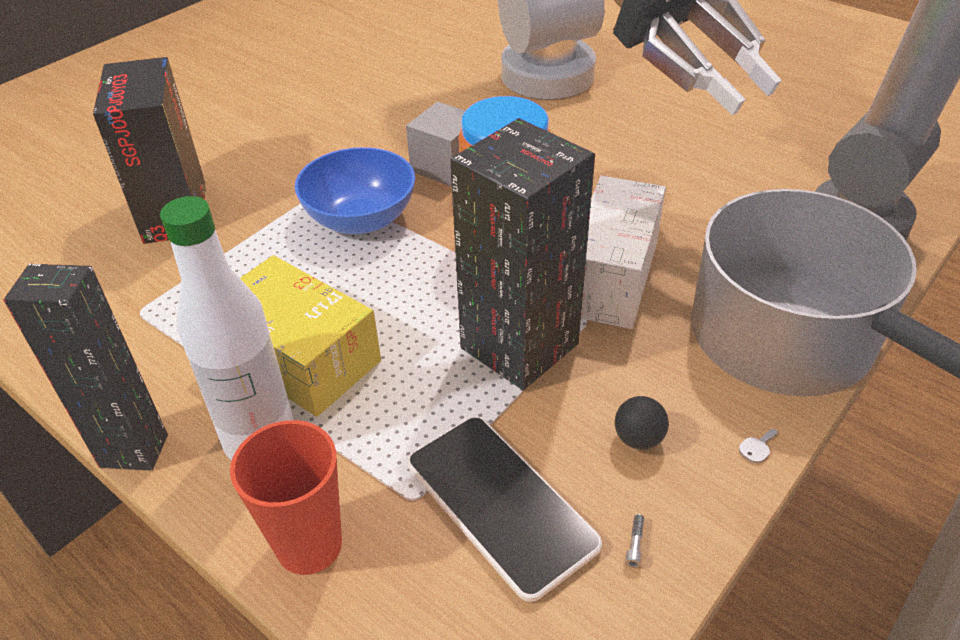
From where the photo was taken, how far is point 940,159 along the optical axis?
0.960 metres

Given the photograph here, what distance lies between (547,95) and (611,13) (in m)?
0.277

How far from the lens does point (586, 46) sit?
110.1 cm

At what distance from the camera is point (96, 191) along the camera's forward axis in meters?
0.949

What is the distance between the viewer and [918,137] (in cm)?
76.3

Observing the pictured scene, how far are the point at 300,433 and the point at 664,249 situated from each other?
0.445 m

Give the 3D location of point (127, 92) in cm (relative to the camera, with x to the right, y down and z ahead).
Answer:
(-33.6, -21.7, 79.7)

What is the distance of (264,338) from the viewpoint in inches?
23.70

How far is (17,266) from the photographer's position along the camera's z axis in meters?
0.857

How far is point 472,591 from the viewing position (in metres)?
0.591

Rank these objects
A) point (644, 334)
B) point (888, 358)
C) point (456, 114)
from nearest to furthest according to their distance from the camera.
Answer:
point (644, 334)
point (456, 114)
point (888, 358)

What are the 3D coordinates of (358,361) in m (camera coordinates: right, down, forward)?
(-0.104, 0.036, 0.718)

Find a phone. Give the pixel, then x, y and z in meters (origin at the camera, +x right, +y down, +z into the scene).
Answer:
(505, 508), at (0.019, 0.141, 0.626)

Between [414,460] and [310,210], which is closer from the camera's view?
[414,460]

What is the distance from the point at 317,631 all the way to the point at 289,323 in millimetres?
247

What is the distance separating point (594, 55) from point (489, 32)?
19.9 centimetres

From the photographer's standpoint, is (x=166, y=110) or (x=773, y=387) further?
(x=166, y=110)

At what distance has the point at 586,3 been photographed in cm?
101.4
